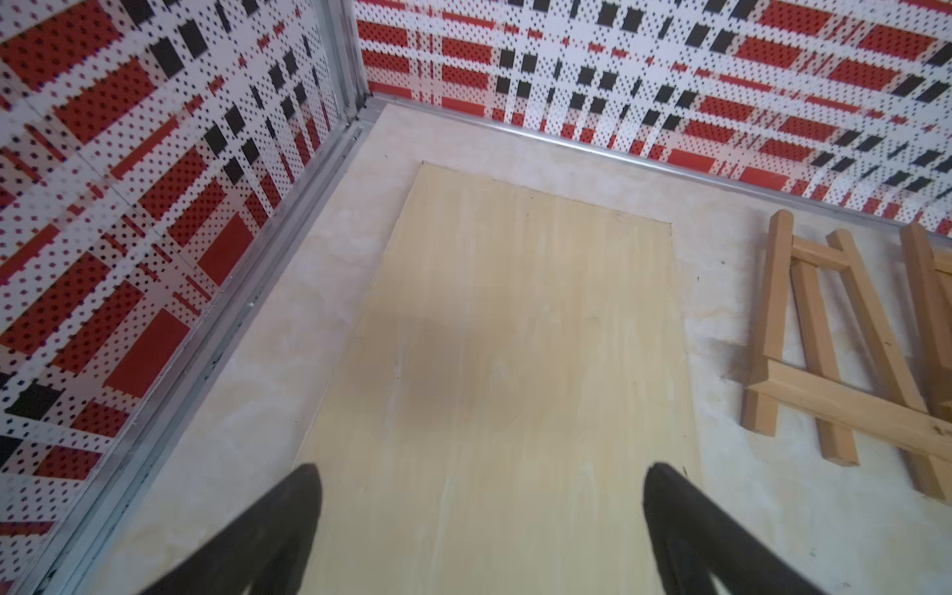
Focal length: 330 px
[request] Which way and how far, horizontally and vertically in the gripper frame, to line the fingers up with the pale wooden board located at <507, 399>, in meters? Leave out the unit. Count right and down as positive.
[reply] 0.023, 0.115
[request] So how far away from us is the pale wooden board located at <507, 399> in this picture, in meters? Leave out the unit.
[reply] 0.284
